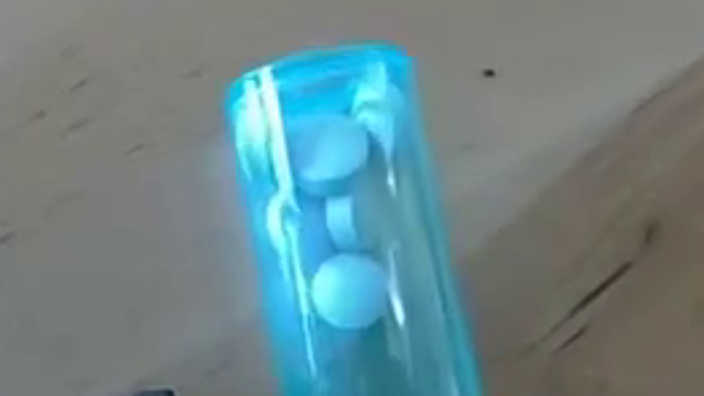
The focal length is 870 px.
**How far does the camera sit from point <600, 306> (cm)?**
12.3 centimeters.

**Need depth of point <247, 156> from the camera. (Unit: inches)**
4.2 inches.

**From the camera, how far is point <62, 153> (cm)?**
10.7 centimeters.

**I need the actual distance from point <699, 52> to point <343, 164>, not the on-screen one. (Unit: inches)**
2.4 inches.

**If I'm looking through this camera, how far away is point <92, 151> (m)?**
0.108 meters.

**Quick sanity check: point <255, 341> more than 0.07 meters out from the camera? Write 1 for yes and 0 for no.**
1

